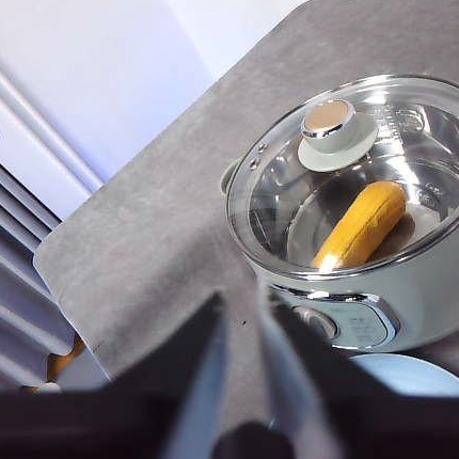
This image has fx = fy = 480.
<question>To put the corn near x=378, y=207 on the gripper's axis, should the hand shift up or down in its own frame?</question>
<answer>down</answer>
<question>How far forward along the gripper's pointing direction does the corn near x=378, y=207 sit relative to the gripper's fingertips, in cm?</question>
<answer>29.4 cm</answer>
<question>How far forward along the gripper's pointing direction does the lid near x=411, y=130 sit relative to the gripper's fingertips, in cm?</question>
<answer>35.5 cm</answer>
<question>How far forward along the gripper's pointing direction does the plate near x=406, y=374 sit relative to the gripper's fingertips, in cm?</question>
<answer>21.2 cm</answer>
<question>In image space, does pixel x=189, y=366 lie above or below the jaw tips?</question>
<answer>below</answer>
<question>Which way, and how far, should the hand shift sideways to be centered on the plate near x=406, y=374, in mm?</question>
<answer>135 mm to the right</answer>
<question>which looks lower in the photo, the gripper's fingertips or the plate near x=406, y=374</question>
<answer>the plate near x=406, y=374</answer>
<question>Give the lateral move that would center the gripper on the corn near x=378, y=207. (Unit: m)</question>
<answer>0.122 m to the right</answer>
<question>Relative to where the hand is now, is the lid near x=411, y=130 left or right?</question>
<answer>right</answer>
